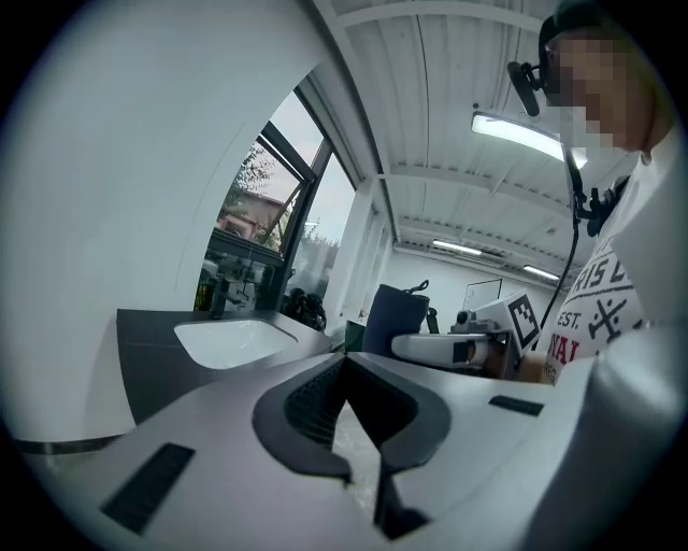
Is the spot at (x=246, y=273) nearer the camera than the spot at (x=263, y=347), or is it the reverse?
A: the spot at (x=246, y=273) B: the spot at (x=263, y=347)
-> B
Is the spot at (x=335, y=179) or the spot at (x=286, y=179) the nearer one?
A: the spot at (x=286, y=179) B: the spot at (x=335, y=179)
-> A
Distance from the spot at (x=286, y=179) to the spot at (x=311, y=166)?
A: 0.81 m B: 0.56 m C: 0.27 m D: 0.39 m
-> D
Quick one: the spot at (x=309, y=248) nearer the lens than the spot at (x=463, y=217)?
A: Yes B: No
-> A
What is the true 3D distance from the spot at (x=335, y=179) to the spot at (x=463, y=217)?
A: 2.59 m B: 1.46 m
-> A
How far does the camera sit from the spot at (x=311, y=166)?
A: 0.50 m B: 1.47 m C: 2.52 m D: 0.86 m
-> B
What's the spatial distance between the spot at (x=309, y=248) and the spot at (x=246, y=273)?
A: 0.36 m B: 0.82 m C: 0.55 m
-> B
